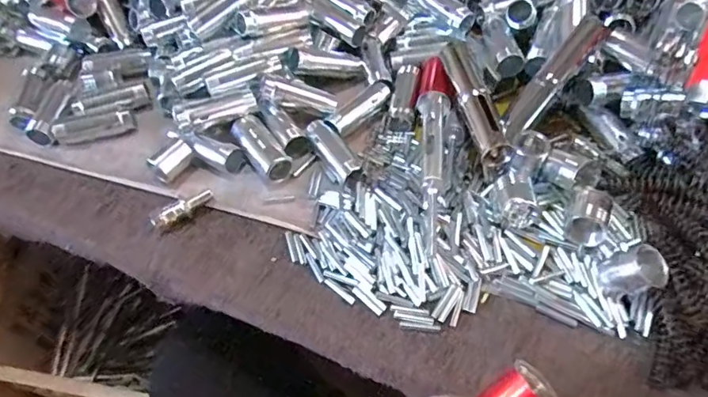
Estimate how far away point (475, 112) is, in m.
0.408
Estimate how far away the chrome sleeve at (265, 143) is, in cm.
43.9
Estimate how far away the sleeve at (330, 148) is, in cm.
43.5
